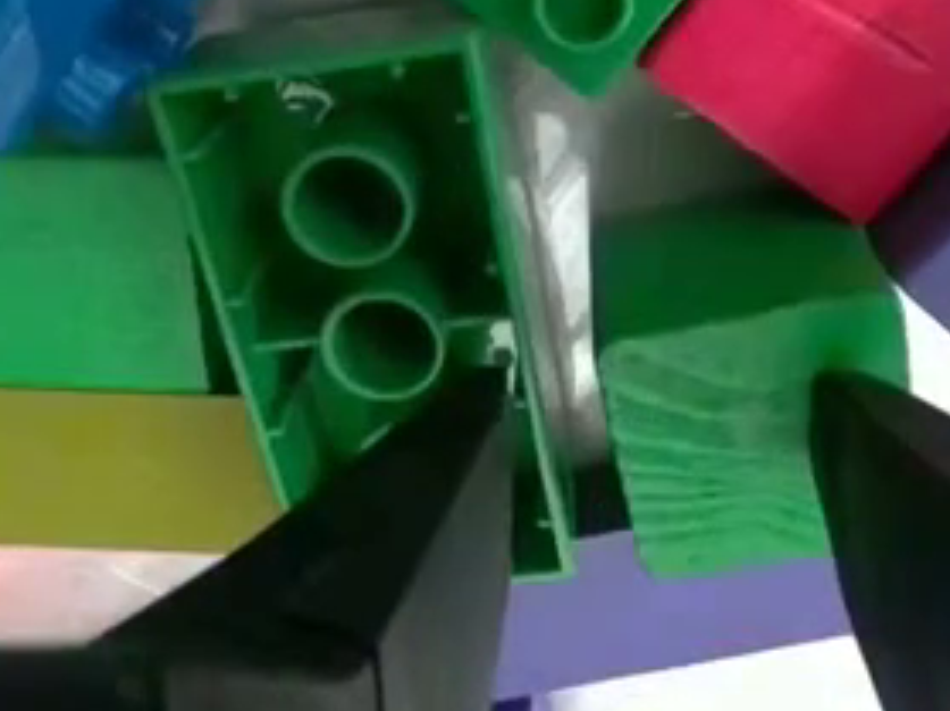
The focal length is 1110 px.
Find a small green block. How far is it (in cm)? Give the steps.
Location: (730, 399)
Edges: (734, 201), (777, 562)
Span in pixels = √((777 − 734)² + (562 − 201)²) = 364 px
Physical span ≈ 3.9 cm
Distance = focal length × physical span / span in pixels = 1110 × 3.9 / 364 = 11.9 cm
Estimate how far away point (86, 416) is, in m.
0.128
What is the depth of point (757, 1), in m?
0.105
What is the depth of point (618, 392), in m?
0.108
